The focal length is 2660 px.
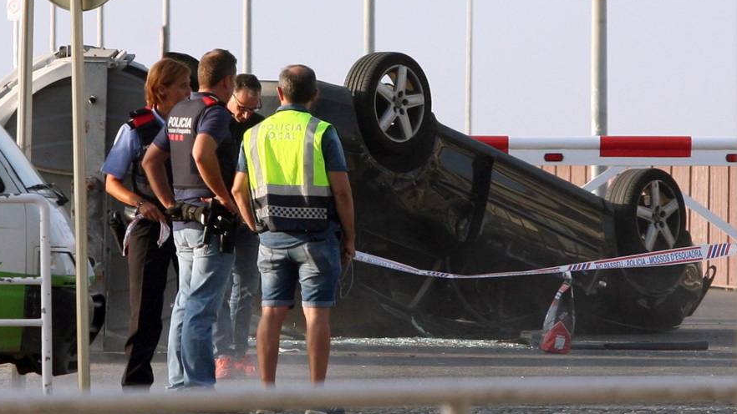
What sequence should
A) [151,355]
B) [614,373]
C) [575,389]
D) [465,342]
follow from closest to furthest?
[575,389] → [151,355] → [614,373] → [465,342]

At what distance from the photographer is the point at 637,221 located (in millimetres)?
21674

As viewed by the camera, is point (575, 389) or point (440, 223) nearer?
point (575, 389)

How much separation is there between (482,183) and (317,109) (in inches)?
89.8

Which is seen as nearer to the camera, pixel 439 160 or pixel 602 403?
pixel 602 403

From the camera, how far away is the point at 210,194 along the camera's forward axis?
13.3 m

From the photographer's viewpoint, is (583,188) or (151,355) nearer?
(151,355)

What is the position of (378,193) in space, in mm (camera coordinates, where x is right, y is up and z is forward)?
(73, 96, 18578)

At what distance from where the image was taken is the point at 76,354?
14.2 meters

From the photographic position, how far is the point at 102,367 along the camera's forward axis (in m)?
17.0

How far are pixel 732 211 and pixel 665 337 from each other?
19207 mm

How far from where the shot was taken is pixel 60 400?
4.13 meters

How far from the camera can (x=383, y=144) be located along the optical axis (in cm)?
1814

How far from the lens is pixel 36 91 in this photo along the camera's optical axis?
17795mm

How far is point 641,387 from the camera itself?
4711 mm

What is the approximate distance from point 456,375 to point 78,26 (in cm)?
549

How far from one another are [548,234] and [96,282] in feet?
13.9

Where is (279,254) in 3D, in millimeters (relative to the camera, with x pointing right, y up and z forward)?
(-431, -233, 12890)

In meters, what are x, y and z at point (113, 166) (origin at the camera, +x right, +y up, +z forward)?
(-1.34, 0.21, 13.95)

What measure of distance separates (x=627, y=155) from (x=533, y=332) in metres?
2.85

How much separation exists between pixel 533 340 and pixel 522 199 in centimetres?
109

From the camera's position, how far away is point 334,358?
59.8 feet

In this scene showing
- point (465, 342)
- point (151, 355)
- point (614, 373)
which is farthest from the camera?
point (465, 342)
